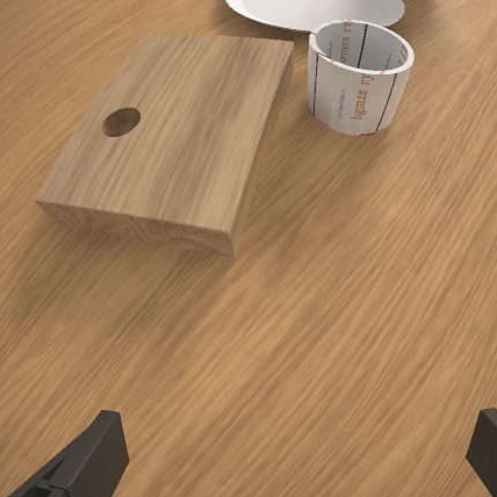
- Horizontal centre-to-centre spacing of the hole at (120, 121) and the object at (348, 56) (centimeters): 12.1
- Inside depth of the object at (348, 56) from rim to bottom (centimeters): 3.9
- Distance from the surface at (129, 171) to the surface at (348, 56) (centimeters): 13.5
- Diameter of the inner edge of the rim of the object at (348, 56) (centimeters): 4.6
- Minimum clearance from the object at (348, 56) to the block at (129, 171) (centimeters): 1.2
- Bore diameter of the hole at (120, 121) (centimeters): 2.1
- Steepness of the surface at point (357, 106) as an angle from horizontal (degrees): 88
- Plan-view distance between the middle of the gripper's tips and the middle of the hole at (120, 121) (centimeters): 15.9
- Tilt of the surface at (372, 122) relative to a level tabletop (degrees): 86
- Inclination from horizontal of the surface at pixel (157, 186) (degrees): 0
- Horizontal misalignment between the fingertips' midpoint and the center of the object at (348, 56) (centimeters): 17.1
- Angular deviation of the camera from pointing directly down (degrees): 26
